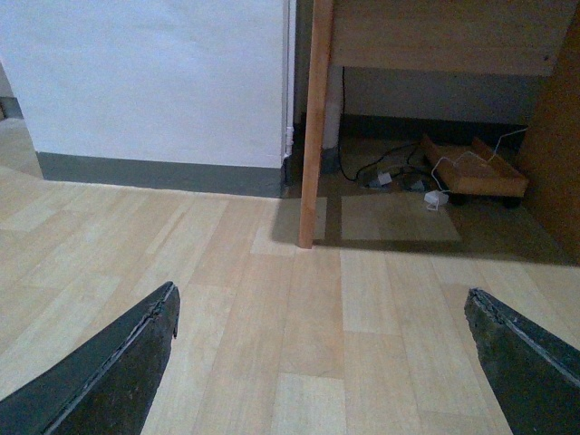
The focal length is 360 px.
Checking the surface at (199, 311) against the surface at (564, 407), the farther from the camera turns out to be the surface at (199, 311).
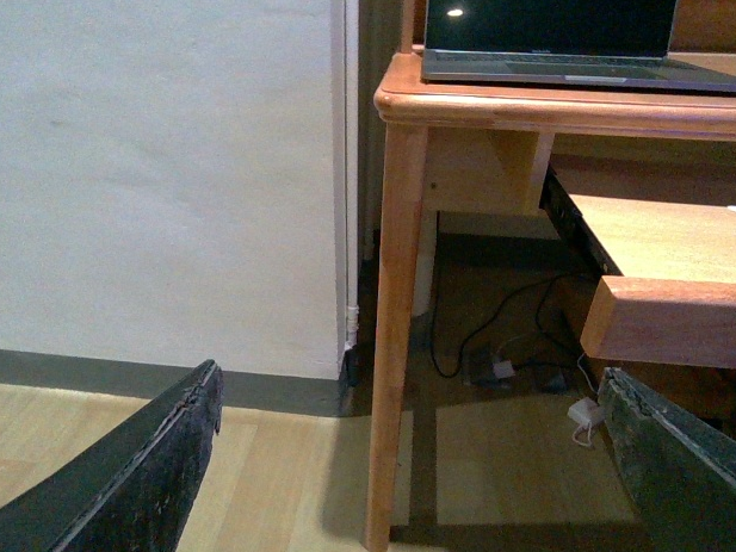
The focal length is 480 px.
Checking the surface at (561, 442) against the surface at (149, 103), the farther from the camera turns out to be the surface at (561, 442).
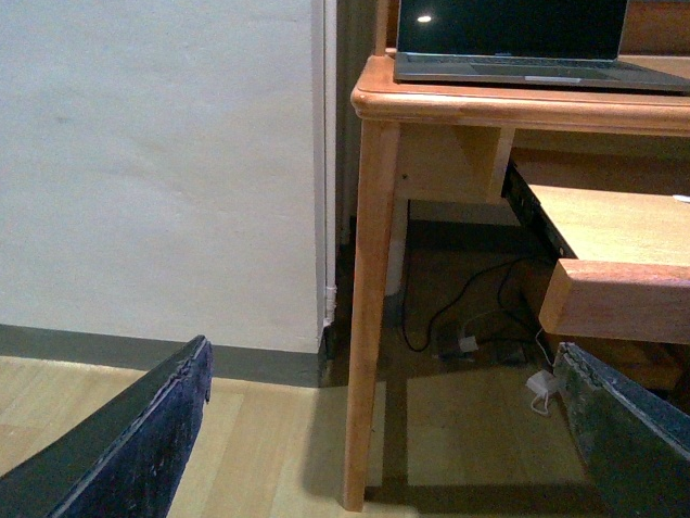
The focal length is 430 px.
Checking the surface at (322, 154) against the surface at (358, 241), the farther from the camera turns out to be the surface at (322, 154).
